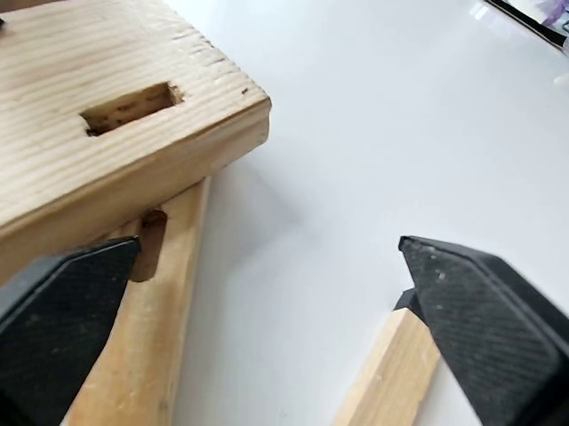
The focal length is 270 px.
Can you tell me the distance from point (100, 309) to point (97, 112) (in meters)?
0.071

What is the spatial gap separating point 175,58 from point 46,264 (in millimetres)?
96

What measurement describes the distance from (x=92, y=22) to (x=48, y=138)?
0.219 ft

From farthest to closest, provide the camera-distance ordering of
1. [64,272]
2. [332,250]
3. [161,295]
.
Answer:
[332,250]
[161,295]
[64,272]

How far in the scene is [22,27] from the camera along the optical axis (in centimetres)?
10.8

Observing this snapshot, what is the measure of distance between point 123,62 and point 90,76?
14 millimetres

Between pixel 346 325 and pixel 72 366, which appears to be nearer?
pixel 72 366

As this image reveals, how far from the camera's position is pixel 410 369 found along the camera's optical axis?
0.107 meters

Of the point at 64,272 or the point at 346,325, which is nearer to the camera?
the point at 64,272

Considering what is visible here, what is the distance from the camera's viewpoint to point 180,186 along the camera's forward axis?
112mm

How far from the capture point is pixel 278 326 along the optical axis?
0.372 ft

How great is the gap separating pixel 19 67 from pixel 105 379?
0.117m

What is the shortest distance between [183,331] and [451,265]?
8.8 cm

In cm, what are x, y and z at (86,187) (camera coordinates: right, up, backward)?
(-6.0, 1.3, -8.4)

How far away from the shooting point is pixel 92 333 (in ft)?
0.235

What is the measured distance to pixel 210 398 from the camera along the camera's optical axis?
0.317 feet

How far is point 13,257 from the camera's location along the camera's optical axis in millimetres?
81

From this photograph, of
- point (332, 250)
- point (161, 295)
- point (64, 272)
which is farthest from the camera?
point (332, 250)

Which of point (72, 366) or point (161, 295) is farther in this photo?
point (161, 295)

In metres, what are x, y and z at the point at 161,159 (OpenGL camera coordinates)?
(-0.041, 0.024, -0.095)

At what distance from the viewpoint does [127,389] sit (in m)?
0.084

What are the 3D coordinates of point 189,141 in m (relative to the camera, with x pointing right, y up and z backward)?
(-0.033, 0.032, -0.099)

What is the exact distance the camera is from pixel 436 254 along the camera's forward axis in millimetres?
77
